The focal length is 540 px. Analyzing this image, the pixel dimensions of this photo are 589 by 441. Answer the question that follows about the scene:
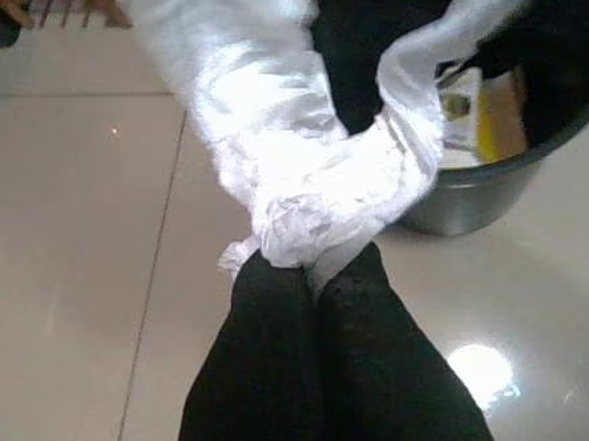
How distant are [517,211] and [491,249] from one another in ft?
0.174

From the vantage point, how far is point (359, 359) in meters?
0.064

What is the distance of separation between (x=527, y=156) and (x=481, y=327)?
0.276 meters

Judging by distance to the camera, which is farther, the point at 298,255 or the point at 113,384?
the point at 113,384

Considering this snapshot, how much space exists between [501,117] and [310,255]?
56.8 centimetres

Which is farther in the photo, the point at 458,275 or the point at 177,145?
the point at 177,145

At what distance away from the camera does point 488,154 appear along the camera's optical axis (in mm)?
561

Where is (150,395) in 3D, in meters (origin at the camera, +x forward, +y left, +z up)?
(0.703, 0.189, -0.230)

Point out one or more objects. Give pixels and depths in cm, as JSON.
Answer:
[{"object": "crumpled white wrapper", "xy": [273, 145], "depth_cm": 10.3}]

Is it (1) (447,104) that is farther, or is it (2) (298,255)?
(1) (447,104)

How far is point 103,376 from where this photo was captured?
2.381 feet

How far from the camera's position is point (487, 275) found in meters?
0.632

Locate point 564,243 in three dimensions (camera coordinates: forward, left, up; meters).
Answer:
(0.624, -0.301, -0.026)

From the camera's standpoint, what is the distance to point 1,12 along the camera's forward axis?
86.6cm

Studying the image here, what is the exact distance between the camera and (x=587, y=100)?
0.413m

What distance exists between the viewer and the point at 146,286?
2.434ft

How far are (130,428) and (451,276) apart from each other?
451 millimetres

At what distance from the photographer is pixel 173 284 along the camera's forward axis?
731 mm
